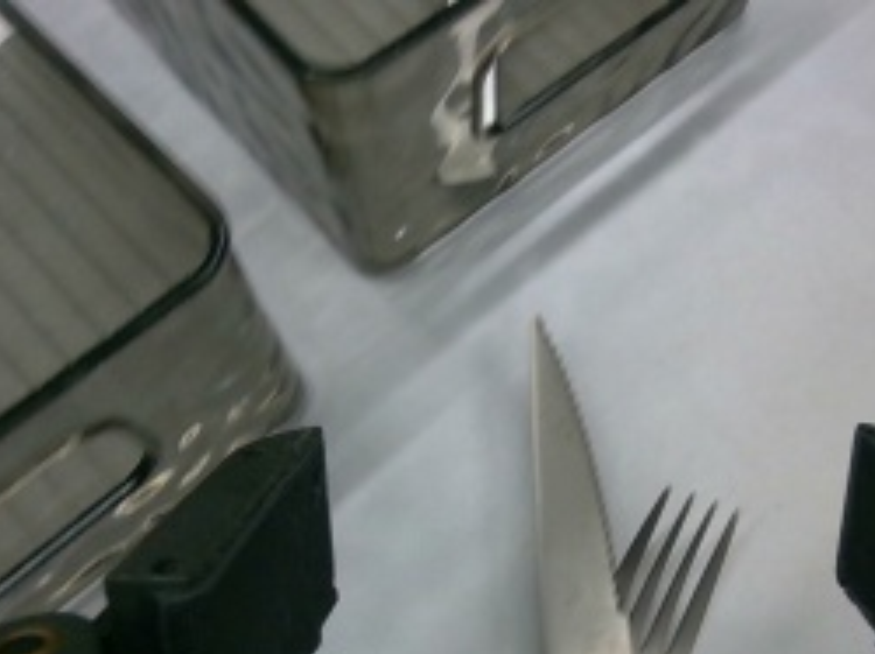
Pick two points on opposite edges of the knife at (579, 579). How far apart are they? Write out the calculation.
Physical size ≈ 1.6 cm
Edges: (542, 582), (611, 577)
Apparent size = √((611 - 542)² + (582 - 577)²) = 69 px
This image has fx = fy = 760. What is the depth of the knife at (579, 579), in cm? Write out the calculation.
Distance from the camera = focal length × physical size / apparent size = 760 × 1.6 / 69 = 17.6 cm
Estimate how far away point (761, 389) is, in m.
0.201
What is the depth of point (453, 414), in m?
0.193
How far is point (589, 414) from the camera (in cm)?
19.6
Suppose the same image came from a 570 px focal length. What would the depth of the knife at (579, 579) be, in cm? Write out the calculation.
Distance from the camera = focal length × physical size / apparent size = 570 × 1.6 / 69 = 13.2 cm
